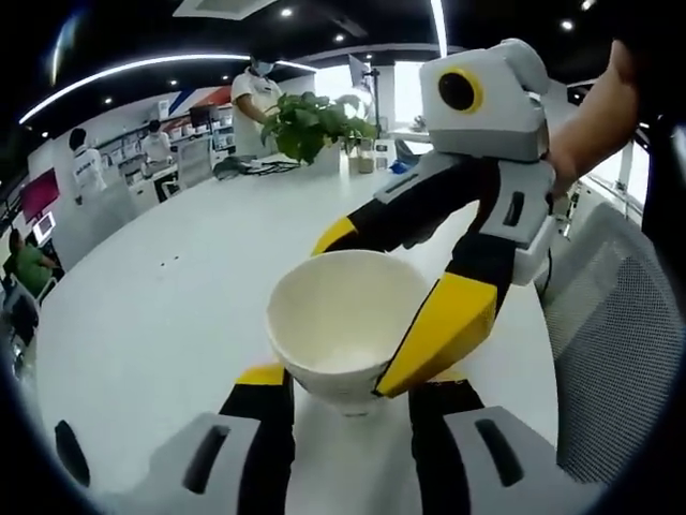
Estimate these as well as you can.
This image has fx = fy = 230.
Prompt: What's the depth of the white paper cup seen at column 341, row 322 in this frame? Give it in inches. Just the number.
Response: 4

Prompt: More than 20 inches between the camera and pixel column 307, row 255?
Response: No

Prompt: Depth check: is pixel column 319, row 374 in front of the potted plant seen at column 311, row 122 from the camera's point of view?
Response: Yes

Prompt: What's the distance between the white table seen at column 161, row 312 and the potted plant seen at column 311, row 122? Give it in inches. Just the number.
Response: 24

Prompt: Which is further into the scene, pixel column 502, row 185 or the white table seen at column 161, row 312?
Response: white table seen at column 161, row 312

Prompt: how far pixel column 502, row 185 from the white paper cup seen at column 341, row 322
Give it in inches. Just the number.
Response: 4

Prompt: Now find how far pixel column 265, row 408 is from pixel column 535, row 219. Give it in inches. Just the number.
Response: 5

